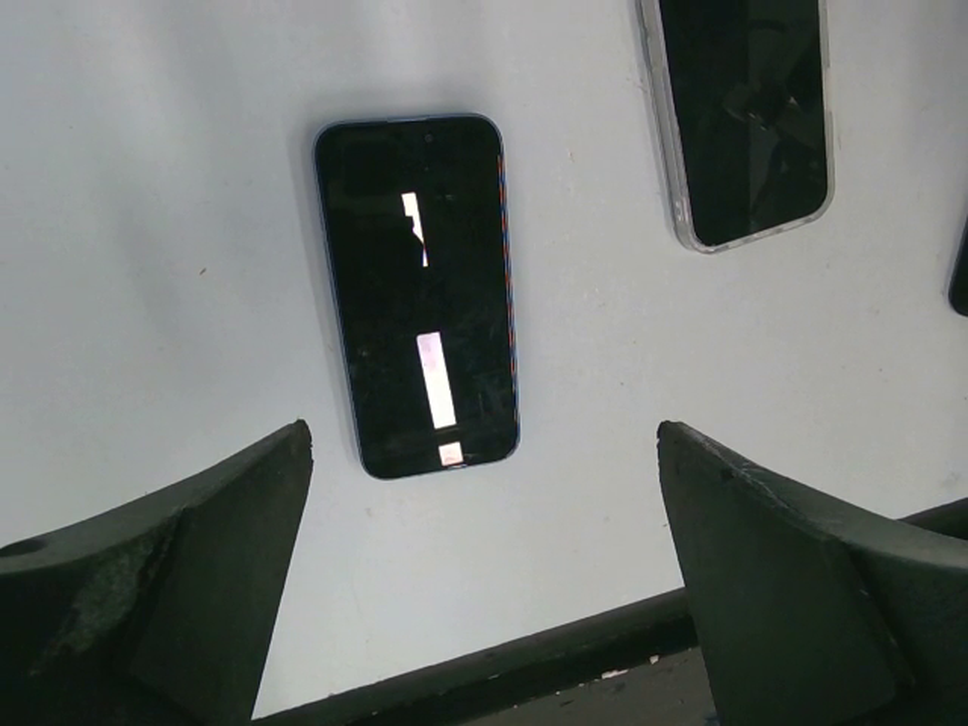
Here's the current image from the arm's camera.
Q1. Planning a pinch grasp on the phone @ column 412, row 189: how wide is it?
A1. 7.1 centimeters

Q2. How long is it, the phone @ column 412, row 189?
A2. 14.5 centimeters

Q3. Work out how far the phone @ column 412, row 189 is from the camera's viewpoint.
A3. 22.7 centimeters

